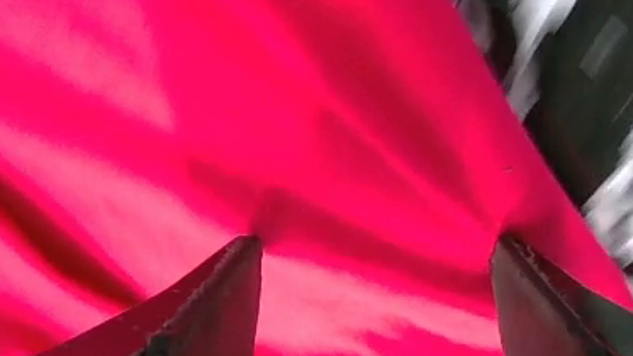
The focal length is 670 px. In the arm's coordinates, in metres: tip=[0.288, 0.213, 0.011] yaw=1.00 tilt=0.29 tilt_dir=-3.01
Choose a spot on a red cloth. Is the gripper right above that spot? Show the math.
Red cloth: at (148, 26)
Going straight down, the gripper lands at: (377, 248)
Gap right in the picture ≈ -0.046 m
Gap up in the picture ≈ 0.049 m
Picture right, in the arm's axes = (cos(yaw), sin(yaw)) = (cos(1.00), sin(1.00)) = (0.540, 0.841)
Picture up, in the arm's axes = (-sin(yaw), cos(yaw)) = (-0.841, 0.540)
Move = gap right · picture right + gap up · picture up = -0.046 · (0.540, 0.841) + 0.049 · (-0.841, 0.540) = (-0.066, -0.012) m
Goal = tip + move = (0.288, 0.213) + (-0.066, -0.012) = (0.222, 0.201) m
Distance to move = √((-0.066)² + (-0.012)²) = 0.067 m
Lined up (within 0.02 m)? 0.067 ≥ 0.02, so no
